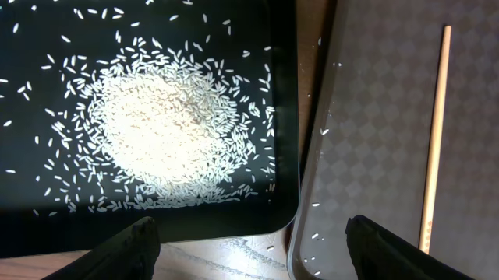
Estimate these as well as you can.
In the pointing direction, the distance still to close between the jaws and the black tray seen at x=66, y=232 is 0.072 metres.
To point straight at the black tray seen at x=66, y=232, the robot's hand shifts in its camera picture down.
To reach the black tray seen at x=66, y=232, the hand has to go left.
